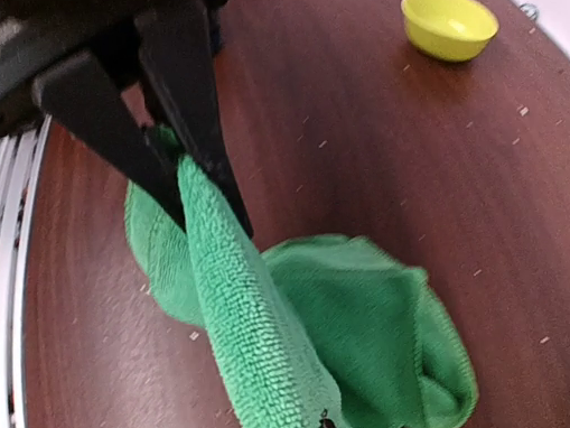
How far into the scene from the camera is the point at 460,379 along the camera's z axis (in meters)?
0.201

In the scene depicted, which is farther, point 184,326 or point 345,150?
point 345,150

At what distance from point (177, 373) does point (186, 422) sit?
0.035 m

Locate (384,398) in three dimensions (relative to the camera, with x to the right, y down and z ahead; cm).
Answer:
(5.9, 10.9, 20.3)

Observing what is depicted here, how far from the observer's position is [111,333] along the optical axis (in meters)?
0.257

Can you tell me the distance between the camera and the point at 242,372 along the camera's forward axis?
0.072 m

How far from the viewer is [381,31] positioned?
16.74 inches

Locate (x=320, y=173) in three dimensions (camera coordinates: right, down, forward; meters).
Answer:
(0.030, -0.034, 0.319)

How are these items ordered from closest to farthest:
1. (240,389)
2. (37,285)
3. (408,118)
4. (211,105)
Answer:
(240,389), (211,105), (37,285), (408,118)

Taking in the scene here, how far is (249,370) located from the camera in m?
0.071

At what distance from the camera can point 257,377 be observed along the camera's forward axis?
7.0 cm

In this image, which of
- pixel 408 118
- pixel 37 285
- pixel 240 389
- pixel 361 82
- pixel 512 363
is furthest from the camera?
pixel 361 82

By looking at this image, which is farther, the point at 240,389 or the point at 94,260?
the point at 94,260

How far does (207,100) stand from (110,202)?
0.836 ft

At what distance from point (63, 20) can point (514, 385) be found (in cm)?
31.7

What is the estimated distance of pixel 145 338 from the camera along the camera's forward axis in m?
0.254

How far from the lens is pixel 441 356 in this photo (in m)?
0.208

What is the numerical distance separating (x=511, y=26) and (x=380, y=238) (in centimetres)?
42.5

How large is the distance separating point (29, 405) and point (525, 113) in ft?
1.809

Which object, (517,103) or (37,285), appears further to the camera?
(517,103)

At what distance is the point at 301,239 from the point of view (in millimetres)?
284

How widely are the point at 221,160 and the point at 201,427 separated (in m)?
0.197

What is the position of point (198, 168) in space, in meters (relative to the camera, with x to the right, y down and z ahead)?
(-0.025, -0.013, 0.106)
